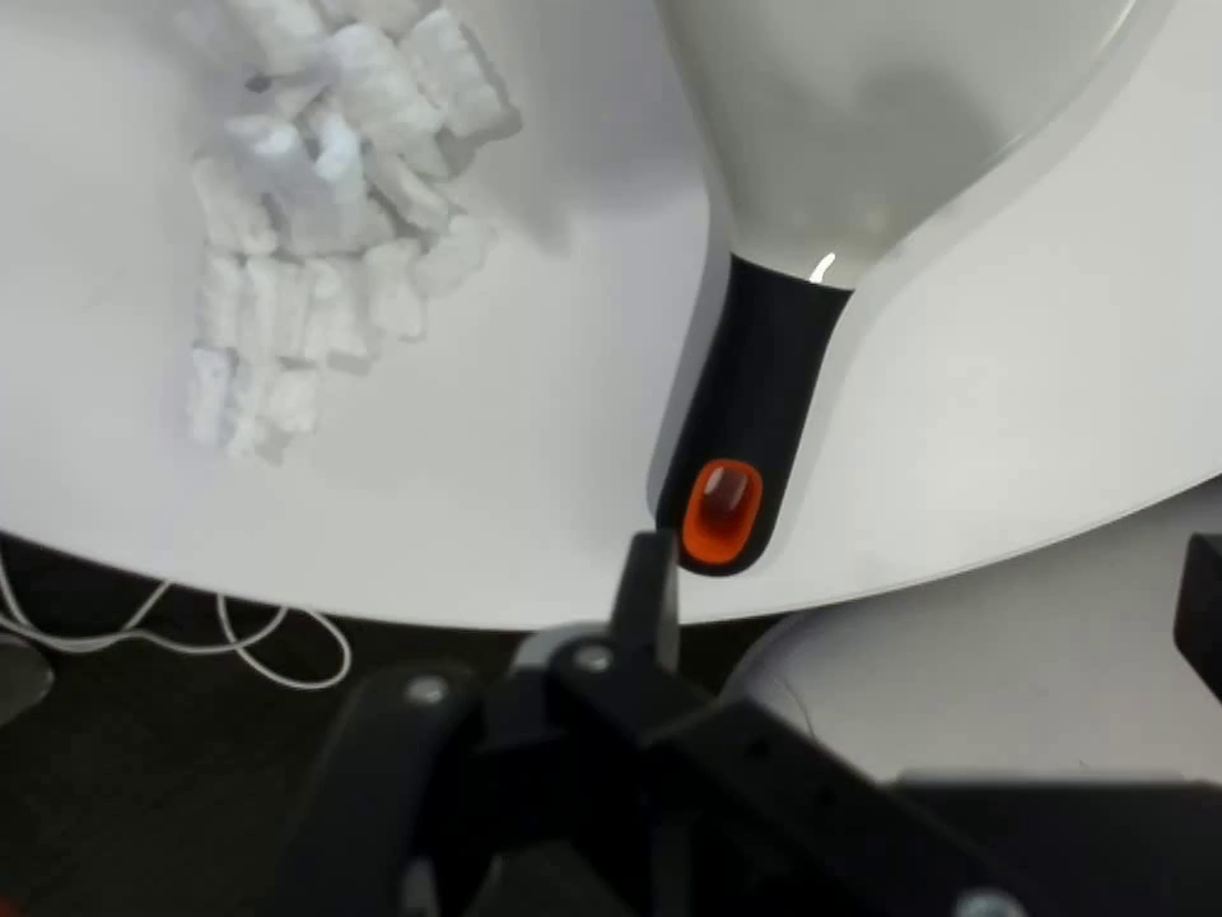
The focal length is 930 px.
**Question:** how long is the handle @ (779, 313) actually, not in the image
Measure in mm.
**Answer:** 94 millimeters

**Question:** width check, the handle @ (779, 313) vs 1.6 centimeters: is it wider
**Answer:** Yes

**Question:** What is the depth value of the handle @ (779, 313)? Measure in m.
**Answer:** 0.261 meters

